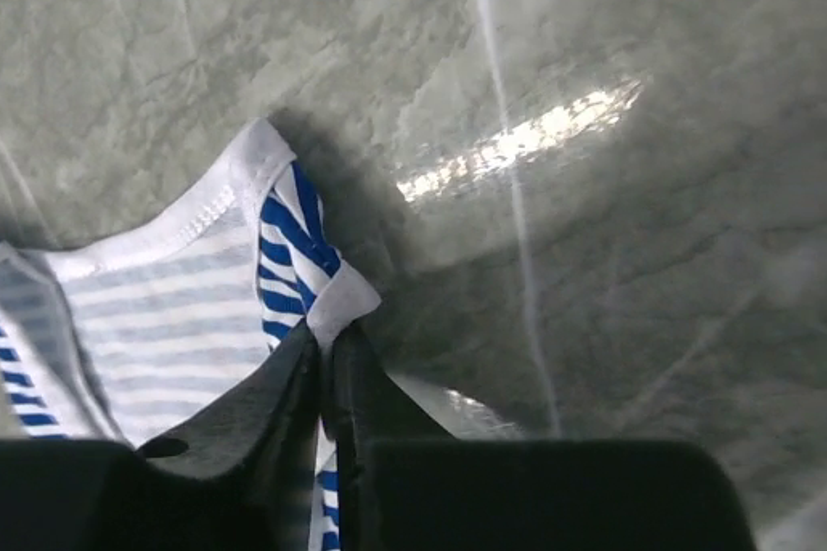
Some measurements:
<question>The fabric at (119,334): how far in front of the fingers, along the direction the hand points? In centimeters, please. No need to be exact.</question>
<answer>3 centimetres</answer>
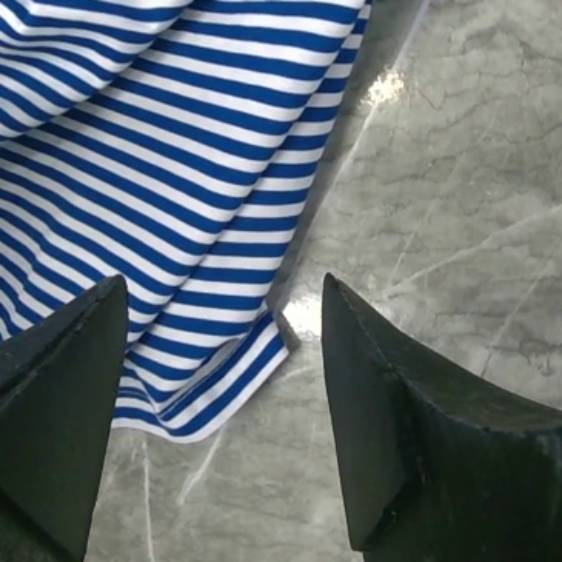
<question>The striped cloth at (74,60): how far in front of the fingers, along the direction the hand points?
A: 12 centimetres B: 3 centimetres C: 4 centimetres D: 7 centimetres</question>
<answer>A: 12 centimetres</answer>
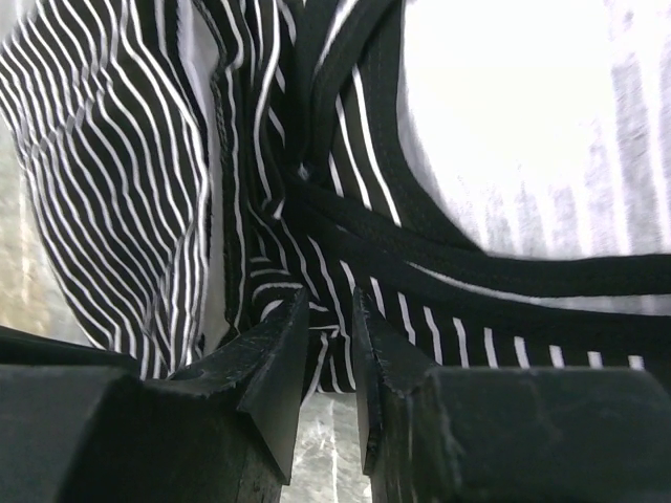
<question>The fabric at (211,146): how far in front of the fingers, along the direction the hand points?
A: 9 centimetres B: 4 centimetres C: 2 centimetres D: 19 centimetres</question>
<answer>B: 4 centimetres</answer>
